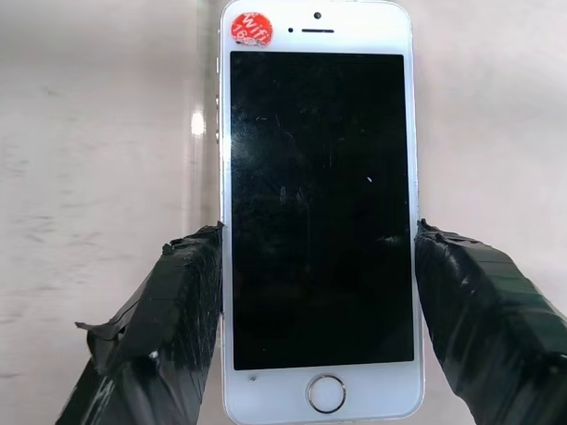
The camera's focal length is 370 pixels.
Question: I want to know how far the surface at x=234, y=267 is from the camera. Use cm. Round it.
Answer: I'd estimate 9 centimetres.

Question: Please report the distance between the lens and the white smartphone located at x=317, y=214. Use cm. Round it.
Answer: Close to 10 centimetres.

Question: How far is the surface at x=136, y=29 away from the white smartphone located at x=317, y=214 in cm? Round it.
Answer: The distance is about 8 centimetres.

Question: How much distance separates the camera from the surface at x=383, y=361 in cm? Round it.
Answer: I'd estimate 9 centimetres.

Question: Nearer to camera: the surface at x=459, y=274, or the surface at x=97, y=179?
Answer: The surface at x=459, y=274, it seems.

